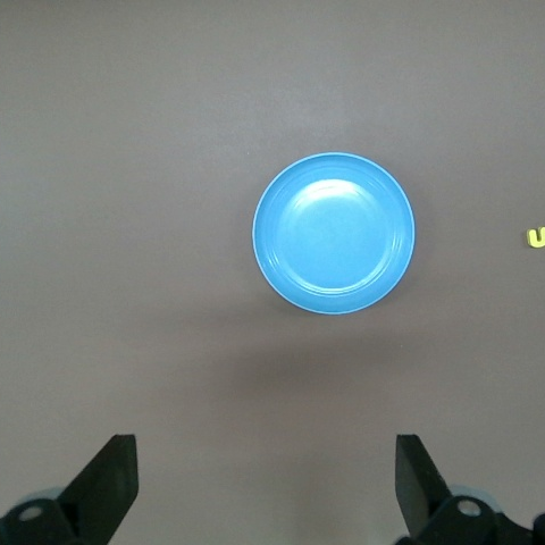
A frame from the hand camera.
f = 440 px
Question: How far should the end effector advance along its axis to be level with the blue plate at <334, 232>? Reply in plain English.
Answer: Along the gripper's pointing direction, the blue plate at <334, 232> lies ahead of the fingertips by 15.7in.

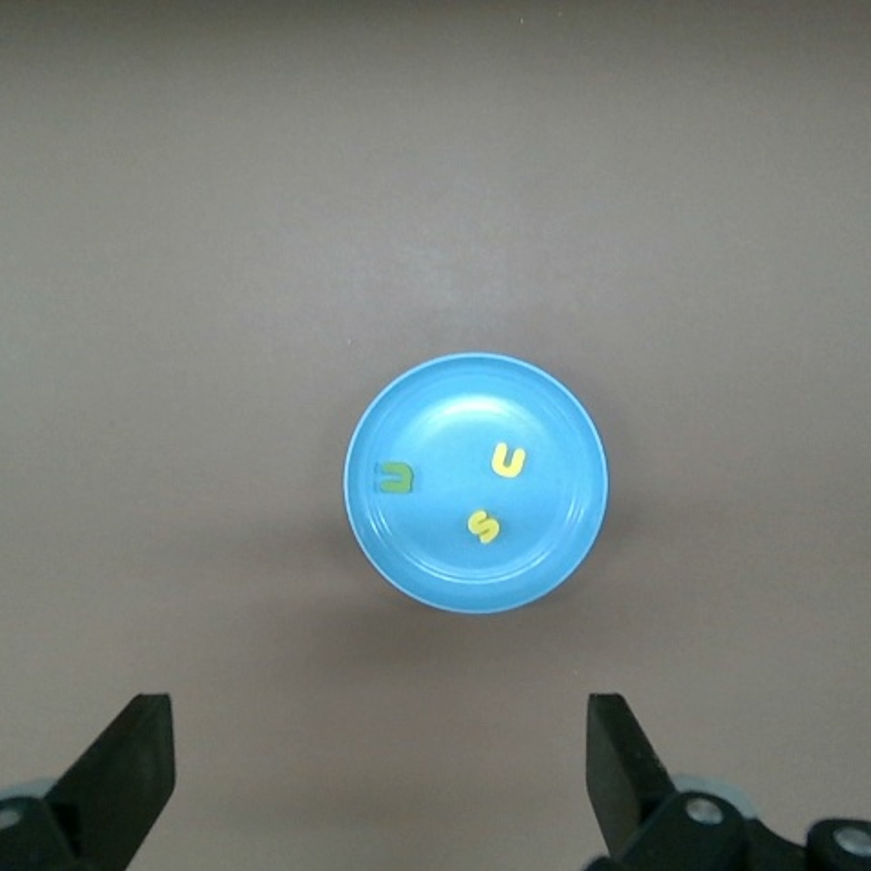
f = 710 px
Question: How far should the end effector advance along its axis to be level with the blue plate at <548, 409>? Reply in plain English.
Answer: Along the gripper's pointing direction, the blue plate at <548, 409> lies ahead of the fingertips by 14.9in.

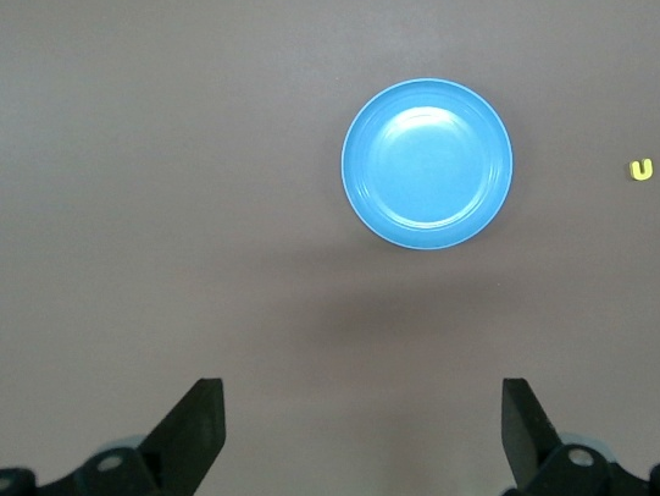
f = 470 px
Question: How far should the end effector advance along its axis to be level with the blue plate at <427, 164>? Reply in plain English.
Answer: Along the gripper's pointing direction, the blue plate at <427, 164> lies ahead of the fingertips by 16.1in.

